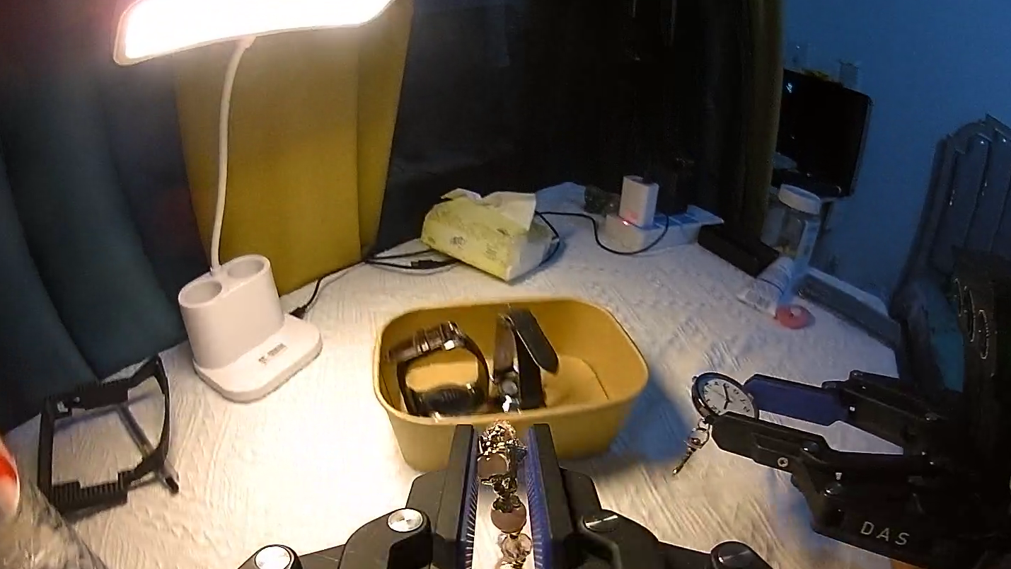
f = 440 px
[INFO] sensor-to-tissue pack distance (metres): 0.43
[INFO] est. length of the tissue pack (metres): 0.14
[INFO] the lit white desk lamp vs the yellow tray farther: lit white desk lamp
